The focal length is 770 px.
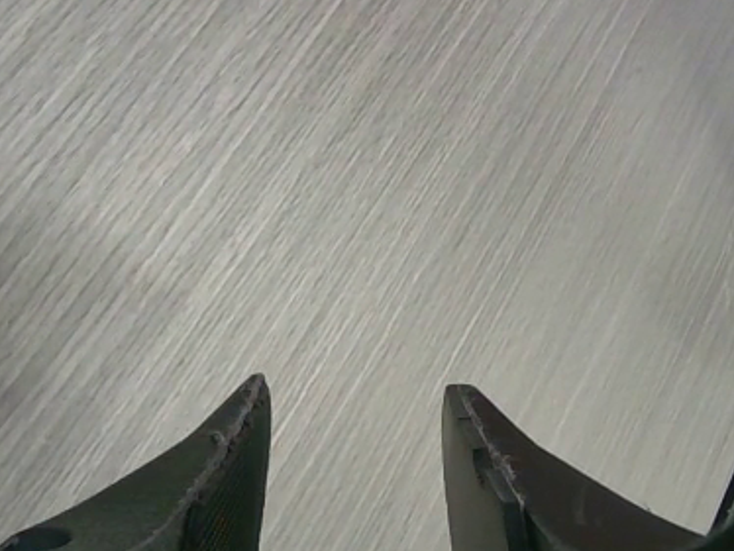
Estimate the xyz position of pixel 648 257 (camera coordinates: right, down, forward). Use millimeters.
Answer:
(138, -9, 374)

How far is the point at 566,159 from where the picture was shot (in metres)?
0.318

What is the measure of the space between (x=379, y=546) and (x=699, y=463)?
0.258 m

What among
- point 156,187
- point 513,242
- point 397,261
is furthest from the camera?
point 513,242

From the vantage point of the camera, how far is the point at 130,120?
190mm

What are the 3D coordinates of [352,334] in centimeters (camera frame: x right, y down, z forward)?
(-0.5, 1.9, 24.8)

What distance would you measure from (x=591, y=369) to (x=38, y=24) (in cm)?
26.8

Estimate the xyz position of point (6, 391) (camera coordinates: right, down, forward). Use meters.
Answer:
(-0.083, 0.027, 0.177)

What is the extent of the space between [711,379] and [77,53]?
38.9cm

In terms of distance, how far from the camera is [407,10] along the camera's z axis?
249 millimetres

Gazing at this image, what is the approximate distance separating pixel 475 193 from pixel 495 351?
2.51 inches

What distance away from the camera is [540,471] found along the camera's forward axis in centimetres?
9.7

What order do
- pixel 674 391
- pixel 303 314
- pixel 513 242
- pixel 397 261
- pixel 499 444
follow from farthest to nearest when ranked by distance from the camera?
pixel 674 391, pixel 513 242, pixel 397 261, pixel 303 314, pixel 499 444

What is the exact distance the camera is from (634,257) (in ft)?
1.194

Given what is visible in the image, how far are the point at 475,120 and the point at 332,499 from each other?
0.140m

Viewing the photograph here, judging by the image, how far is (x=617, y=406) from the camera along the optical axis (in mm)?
370

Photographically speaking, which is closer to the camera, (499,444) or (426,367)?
(499,444)

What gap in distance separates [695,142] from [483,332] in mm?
182

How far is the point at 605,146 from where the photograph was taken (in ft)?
1.100

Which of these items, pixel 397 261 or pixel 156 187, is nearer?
pixel 156 187

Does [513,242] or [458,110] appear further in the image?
[513,242]

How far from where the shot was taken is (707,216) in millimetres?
412

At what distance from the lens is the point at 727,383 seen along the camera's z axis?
0.457m
